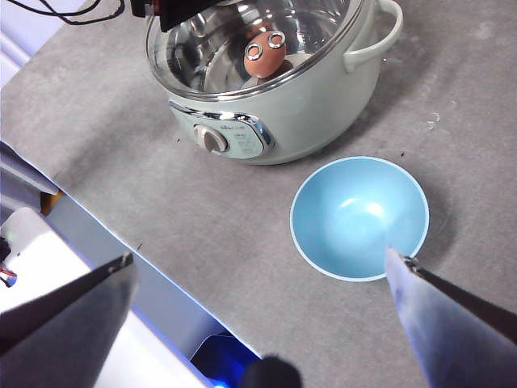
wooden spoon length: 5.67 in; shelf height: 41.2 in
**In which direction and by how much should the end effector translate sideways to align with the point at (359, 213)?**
It's 9.8 cm right.

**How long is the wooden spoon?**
The wooden spoon is 5.67 in long.

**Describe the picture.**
A gripper's view of a gray surface holding a light-colored electric pot with a reddish-brown egg-shaped object in it, beside an empty blue bowl.

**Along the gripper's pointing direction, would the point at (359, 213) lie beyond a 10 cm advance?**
yes

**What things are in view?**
Electric pot, reddish-brown egg-shaped object, blue bowl, gray surface, black cable, gripper fingers

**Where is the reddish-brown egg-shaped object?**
It is in the pot with the dial on its front.

